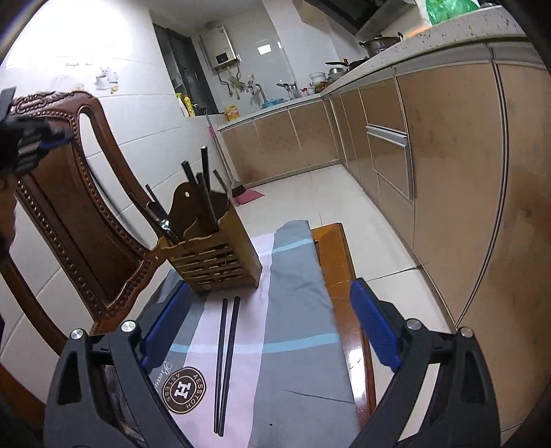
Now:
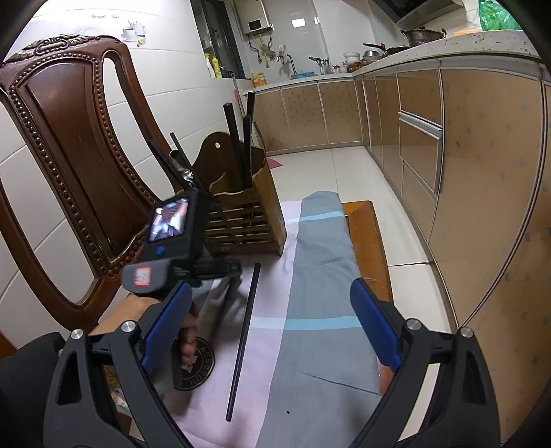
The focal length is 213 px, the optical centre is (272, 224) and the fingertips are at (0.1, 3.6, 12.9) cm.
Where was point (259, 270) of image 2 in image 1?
[239, 302]
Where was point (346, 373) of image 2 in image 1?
[322, 386]
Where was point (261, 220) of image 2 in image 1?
[233, 258]
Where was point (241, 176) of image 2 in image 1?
[209, 222]
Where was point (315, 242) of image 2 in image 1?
[287, 270]
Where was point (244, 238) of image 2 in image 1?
[221, 276]
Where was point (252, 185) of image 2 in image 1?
[219, 229]
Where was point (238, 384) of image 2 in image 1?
[227, 403]
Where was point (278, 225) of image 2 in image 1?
[251, 260]
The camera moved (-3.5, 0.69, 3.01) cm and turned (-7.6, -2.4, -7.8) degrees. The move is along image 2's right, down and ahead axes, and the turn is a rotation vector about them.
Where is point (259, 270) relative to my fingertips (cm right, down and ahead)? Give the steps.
Match in image 1: (239, 302)
Lens distortion: too large to triangulate
Depth by eye ≈ 32.2 cm
Right of the camera ≈ -2.0 cm
Down from the camera ≈ 7.1 cm
Offset = (right, down, depth) − fingertips = (-2.0, 7.1, 32.2) − (0.1, 3.6, 12.9) = (-2.1, 3.5, 19.3) cm
Between the fingers? no
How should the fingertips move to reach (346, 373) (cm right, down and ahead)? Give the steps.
Match in image 1: (322, 386)
Lens distortion: too large to triangulate
Depth by eye ≈ 15.8 cm
Right of the camera ≈ 7.1 cm
Down from the camera ≈ 14.3 cm
Offset = (right, down, depth) − fingertips = (7.1, 14.3, 15.8) − (0.1, 3.6, 12.9) = (7.0, 10.7, 2.9) cm
Between the fingers? no
